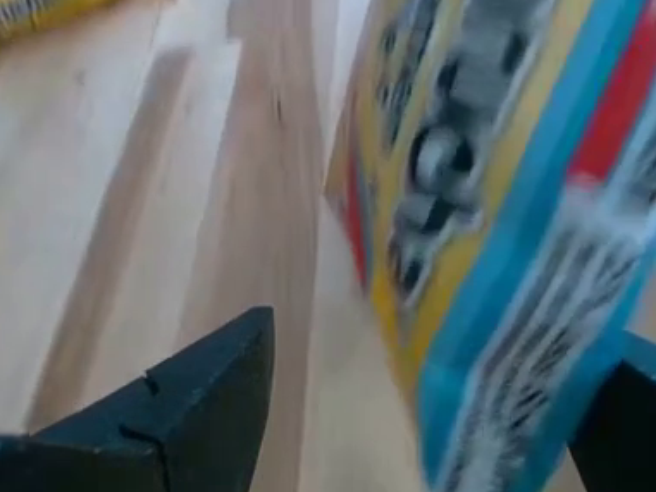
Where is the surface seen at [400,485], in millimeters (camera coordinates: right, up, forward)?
(19, -61, 142)

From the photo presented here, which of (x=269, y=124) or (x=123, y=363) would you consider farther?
(x=269, y=124)

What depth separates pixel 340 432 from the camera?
0.153 m

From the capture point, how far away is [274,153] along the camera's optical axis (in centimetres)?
21.4

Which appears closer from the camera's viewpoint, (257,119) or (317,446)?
(317,446)

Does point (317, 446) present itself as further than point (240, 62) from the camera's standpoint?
No

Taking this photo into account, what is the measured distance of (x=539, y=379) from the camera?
7.3 cm

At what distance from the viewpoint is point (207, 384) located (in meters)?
0.072

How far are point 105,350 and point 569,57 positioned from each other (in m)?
0.167

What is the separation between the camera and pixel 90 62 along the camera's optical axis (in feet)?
0.905

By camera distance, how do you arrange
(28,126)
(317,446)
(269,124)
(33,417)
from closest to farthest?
(317,446) < (33,417) < (269,124) < (28,126)

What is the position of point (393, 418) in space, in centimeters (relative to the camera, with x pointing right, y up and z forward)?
(1.8, -4.7, 15.2)

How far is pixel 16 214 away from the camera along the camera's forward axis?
0.748 feet

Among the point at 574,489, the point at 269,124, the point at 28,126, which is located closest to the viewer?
the point at 574,489

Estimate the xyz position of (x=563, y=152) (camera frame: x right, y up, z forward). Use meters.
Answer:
(0.027, 0.011, 0.062)

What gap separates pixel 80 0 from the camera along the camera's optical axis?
29.6 cm

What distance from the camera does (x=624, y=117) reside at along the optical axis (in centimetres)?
5.8

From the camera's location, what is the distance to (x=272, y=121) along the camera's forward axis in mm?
225

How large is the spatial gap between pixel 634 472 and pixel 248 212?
15.2 cm

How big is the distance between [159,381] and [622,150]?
6.2 cm

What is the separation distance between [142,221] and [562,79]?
0.178 metres

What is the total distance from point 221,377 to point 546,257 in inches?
1.76

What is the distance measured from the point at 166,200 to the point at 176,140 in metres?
0.031
